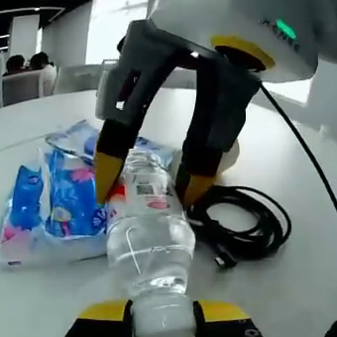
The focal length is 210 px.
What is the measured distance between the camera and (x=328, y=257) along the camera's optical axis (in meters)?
0.166

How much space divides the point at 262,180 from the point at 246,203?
0.278 feet

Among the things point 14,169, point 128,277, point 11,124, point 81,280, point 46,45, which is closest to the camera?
point 128,277

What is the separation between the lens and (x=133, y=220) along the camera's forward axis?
0.123 meters

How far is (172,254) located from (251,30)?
11.2 cm

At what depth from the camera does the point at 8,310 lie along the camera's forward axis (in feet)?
0.302

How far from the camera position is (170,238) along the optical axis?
0.116 m

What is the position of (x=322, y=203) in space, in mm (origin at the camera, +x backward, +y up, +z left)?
(-262, -45, -242)

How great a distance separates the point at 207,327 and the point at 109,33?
13.749 ft

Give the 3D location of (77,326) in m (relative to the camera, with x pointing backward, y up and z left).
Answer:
(-0.062, -0.063, 0.039)

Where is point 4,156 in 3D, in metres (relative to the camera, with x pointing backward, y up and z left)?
(-0.295, 0.034, 0.294)

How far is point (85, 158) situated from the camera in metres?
0.272

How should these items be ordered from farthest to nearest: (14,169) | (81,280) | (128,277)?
(14,169) > (81,280) > (128,277)

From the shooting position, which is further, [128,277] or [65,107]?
[65,107]

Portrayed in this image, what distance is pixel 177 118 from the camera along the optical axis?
0.528 metres

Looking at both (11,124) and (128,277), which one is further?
(11,124)

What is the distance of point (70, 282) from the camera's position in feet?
0.418

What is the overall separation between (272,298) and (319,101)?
203.7 cm

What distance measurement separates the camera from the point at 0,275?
0.116m

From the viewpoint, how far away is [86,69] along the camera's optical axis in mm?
1529

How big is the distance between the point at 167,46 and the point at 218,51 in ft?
0.110

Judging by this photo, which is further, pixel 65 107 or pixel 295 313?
pixel 65 107

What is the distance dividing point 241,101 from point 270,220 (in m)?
0.145
